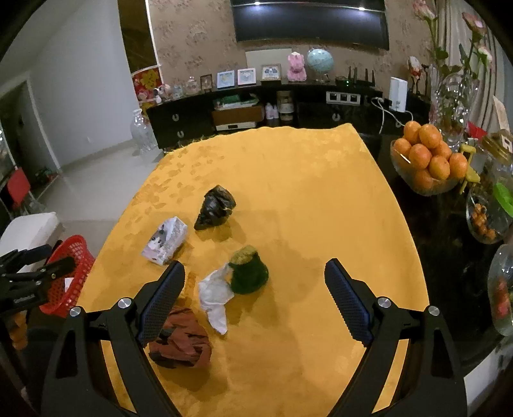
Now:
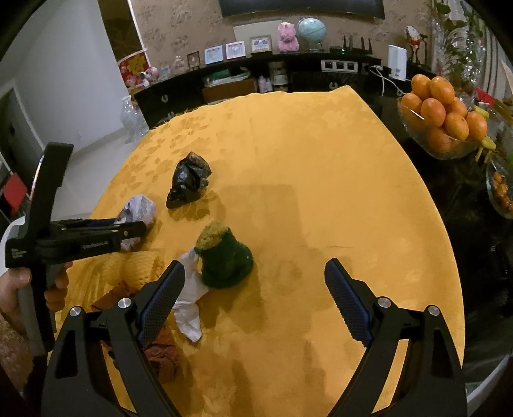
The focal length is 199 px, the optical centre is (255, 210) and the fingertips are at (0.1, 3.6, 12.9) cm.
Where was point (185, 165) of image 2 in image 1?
[213, 196]
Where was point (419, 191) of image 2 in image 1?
[400, 226]
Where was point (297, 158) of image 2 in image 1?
[303, 194]
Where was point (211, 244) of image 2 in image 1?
[246, 260]
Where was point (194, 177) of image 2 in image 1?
[221, 207]
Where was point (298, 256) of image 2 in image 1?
[303, 274]
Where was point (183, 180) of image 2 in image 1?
[212, 208]
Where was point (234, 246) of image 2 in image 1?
[258, 263]
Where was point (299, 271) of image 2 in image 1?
[304, 285]
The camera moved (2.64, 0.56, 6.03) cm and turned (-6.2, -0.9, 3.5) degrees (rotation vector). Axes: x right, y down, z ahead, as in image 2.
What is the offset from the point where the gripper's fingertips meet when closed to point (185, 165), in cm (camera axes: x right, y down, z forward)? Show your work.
In image 1: (213, 196)
Lens distortion: too large to triangulate
Estimated depth: about 22.4 cm
Right of the camera: about -8.4 cm
Down from the camera: about -5.5 cm
From the fingertips = (right, down, depth) - fingertips = (-8.4, -5.5, 22.4) - (0.1, 3.6, 12.9) = (-8.5, -9.1, 9.5) cm
Between the fingers? no
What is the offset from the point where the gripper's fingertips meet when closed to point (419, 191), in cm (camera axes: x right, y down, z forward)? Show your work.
In image 1: (400, 226)
Lens distortion: too large to triangulate
Estimated depth: about 18.1 cm
Right of the camera: about 20.4 cm
Down from the camera: about -2.4 cm
From the fingertips = (right, down, depth) - fingertips = (20.4, -2.4, 18.1) - (0.1, 3.6, 12.9) = (20.3, -6.0, 5.2) cm
Between the fingers? no
